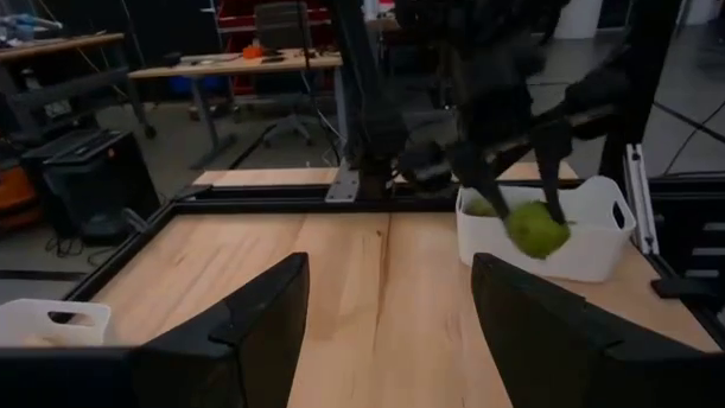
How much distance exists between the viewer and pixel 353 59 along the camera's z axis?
1.845 feet

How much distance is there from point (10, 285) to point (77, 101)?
7.751 ft

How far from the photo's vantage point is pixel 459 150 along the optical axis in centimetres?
32.6

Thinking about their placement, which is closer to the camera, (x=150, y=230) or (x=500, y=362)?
(x=500, y=362)

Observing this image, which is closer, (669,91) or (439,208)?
(439,208)

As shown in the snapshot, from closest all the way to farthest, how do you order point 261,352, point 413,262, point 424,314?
1. point 261,352
2. point 424,314
3. point 413,262

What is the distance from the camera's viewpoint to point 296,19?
3.033m

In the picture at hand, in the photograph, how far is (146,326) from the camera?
45.7cm

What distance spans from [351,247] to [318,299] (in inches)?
4.41

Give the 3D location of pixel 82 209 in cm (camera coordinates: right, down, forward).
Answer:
(-155.1, 3.0, 210.7)

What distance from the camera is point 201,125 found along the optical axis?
3930 millimetres

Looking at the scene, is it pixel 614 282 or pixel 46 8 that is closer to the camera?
pixel 614 282

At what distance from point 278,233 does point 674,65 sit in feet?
17.702

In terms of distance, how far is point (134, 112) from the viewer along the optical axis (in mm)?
3863

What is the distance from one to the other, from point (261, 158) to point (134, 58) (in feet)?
7.375

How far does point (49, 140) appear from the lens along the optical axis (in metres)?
2.641

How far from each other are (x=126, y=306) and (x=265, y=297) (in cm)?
51.4

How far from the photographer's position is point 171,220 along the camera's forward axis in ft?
2.229

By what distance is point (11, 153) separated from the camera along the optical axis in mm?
2222

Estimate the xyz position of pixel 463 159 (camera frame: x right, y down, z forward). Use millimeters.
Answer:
(85, -37, 324)

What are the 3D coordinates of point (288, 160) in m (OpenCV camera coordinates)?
(-0.557, -0.327, 2.914)

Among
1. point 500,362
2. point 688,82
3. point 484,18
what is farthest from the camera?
point 688,82

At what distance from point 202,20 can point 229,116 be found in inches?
37.50
